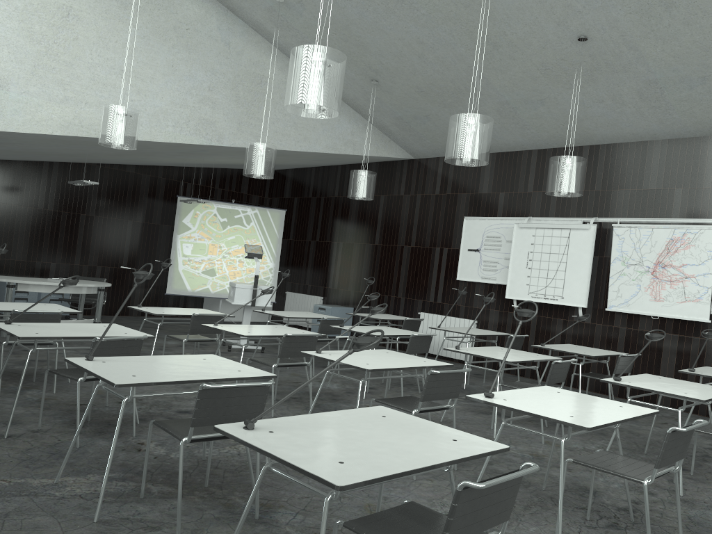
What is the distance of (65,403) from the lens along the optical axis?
15.9ft

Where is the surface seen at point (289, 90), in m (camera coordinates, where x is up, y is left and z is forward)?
(1.10, 0.41, 3.84)

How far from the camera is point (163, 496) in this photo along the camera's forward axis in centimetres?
324

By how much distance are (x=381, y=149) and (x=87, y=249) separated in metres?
5.40

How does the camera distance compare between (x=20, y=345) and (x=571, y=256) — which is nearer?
(x=20, y=345)

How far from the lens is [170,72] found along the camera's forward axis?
7376mm

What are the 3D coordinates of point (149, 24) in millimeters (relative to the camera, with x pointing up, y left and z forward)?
(2827, 2405, 7193)

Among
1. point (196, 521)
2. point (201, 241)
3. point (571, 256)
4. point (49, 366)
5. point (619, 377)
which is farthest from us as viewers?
point (201, 241)

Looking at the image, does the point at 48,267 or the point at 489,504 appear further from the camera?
the point at 48,267

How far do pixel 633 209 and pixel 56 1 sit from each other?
7.09 meters

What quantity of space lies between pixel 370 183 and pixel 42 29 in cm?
413

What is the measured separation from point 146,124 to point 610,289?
602cm

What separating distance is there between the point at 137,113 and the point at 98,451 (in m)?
3.47

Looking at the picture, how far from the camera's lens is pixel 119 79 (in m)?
6.96

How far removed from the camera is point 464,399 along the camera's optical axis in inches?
262

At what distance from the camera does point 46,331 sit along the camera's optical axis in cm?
415

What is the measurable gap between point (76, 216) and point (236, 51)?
4580mm

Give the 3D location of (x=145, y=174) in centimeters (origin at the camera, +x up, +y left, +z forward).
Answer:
(170, 389, 1140)

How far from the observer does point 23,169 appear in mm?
9970

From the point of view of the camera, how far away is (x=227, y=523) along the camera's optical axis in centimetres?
299

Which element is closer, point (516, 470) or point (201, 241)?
point (516, 470)

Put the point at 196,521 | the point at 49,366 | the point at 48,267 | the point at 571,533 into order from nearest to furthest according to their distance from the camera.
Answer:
the point at 196,521 < the point at 571,533 < the point at 49,366 < the point at 48,267

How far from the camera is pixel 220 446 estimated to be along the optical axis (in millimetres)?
4173
